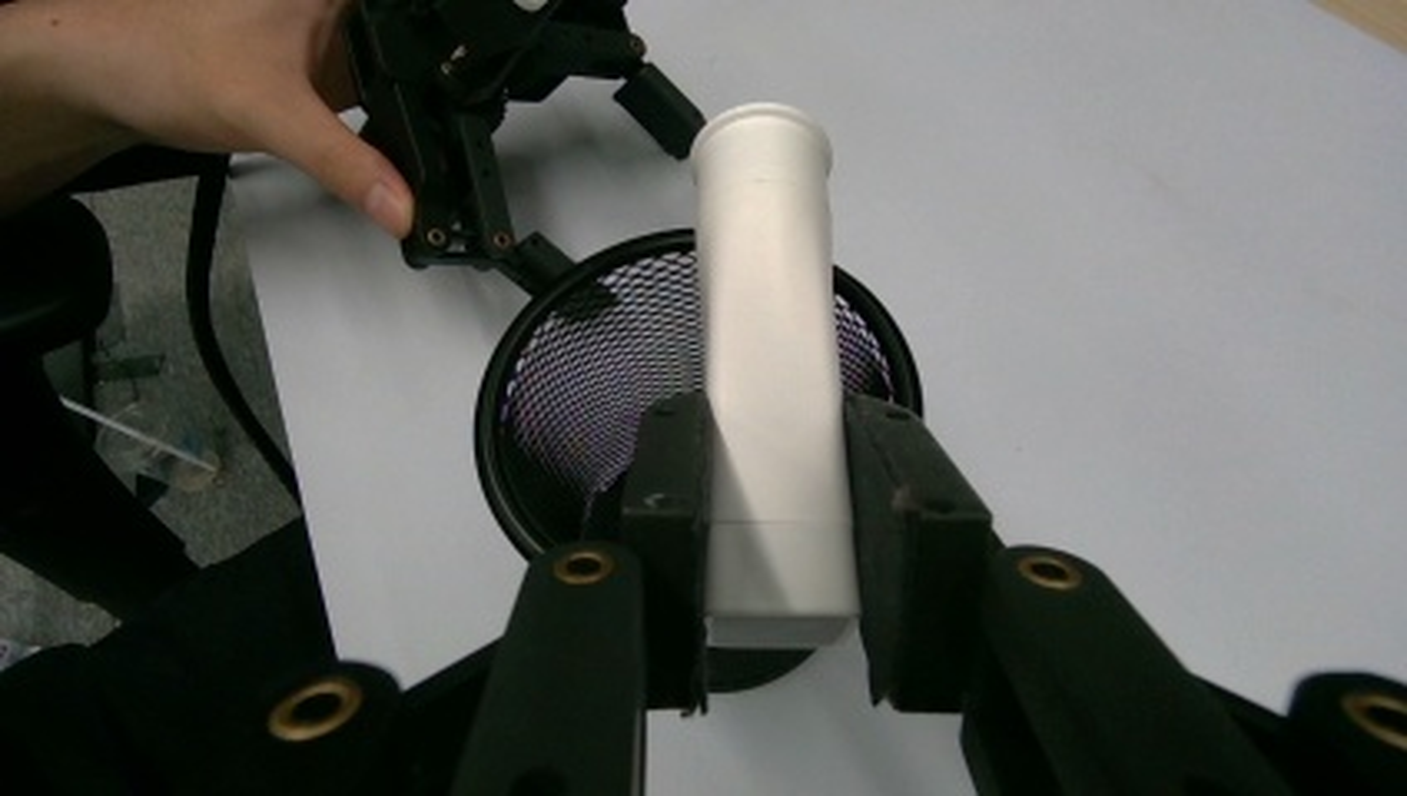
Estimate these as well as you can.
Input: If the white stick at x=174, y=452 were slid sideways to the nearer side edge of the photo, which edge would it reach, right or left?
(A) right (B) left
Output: B
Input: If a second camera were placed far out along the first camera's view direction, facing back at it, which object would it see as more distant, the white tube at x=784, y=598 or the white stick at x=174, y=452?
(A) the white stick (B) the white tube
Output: B
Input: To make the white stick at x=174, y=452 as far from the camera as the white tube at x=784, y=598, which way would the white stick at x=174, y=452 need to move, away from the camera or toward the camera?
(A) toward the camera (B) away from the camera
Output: A
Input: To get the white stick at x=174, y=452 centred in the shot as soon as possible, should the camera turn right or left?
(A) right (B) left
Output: B
